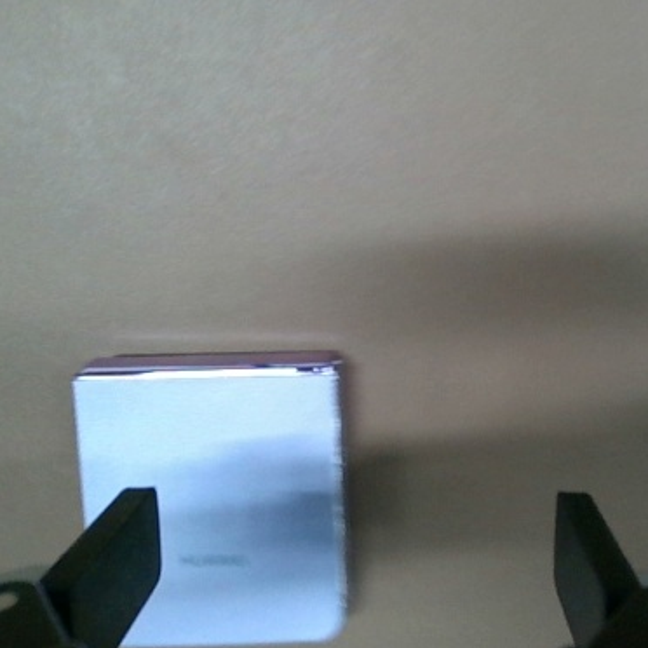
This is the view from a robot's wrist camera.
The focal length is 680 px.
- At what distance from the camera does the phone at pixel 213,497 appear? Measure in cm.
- 18.8 cm
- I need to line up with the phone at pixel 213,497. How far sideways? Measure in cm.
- 4.4 cm left
